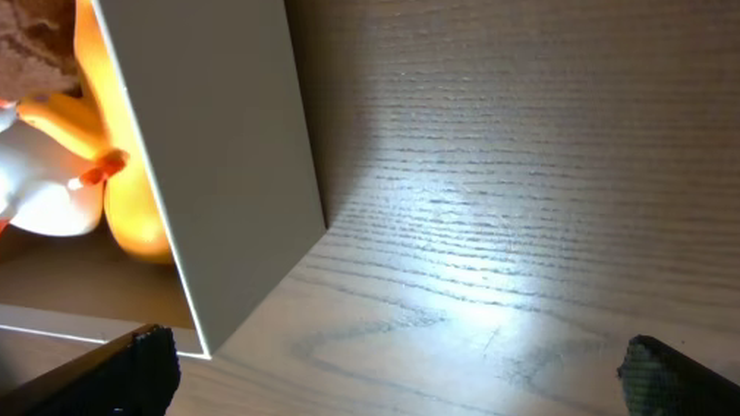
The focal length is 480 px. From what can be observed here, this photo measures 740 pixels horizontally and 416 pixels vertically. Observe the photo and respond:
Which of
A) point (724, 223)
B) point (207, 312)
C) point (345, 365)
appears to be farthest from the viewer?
point (345, 365)

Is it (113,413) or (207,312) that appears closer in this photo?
(113,413)

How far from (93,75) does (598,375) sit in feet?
0.905

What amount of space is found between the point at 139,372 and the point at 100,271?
0.583 feet

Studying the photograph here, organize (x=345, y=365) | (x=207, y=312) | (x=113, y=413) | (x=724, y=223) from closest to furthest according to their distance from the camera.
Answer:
(x=113, y=413)
(x=207, y=312)
(x=724, y=223)
(x=345, y=365)

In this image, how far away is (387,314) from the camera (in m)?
0.277

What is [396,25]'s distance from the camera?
0.205m

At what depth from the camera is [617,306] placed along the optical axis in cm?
22.5

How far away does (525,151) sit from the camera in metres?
0.209

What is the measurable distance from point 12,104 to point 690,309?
324mm

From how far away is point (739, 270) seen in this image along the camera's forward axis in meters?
0.198

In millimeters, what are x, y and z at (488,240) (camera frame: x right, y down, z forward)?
(59, 16, 234)

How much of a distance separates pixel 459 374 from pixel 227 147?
188 mm

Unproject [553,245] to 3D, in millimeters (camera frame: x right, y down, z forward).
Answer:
(88, 18, 223)

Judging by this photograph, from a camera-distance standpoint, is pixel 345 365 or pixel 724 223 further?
pixel 345 365

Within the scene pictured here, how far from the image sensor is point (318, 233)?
24.2 cm

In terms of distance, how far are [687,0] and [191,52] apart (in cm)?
17.8

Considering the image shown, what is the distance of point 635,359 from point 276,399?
303mm

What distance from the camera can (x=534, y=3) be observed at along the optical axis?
0.599 feet

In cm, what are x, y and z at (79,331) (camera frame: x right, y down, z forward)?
(-11.6, 5.0, 19.7)

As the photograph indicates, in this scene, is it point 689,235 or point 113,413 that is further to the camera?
point 689,235

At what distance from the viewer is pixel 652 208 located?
20.0cm

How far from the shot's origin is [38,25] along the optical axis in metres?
0.194
